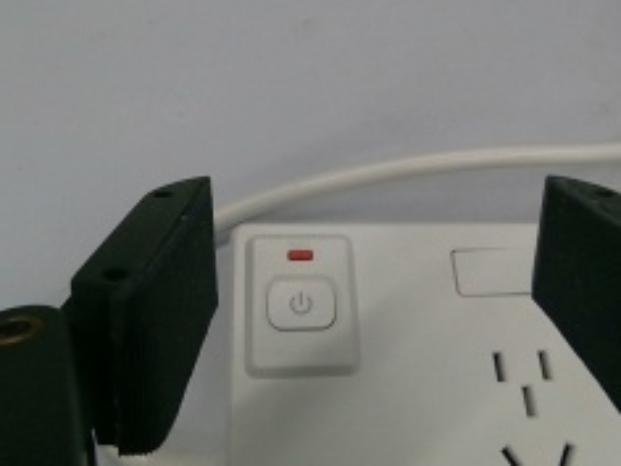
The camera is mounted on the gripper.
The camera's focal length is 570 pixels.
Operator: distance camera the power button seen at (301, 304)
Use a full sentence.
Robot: The depth at the power button seen at (301, 304) is 14.9 cm.
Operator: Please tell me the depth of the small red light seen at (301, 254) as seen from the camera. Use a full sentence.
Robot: The camera sees the small red light seen at (301, 254) at a depth of 15.4 cm.
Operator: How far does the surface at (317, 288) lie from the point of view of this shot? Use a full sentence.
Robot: The depth of the surface at (317, 288) is 15.0 cm.
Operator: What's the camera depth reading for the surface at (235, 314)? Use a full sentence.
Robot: The camera sees the surface at (235, 314) at a depth of 14.9 cm.
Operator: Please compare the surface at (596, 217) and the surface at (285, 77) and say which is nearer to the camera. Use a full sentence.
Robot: Of the surface at (596, 217) and the surface at (285, 77), the shallower in depth is the surface at (596, 217).
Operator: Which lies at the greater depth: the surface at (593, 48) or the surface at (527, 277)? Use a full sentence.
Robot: Of the surface at (593, 48) and the surface at (527, 277), the one with the larger depth is the surface at (593, 48).
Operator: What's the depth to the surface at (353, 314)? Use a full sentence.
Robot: The z-distance from the camera to the surface at (353, 314) is 14.9 cm.
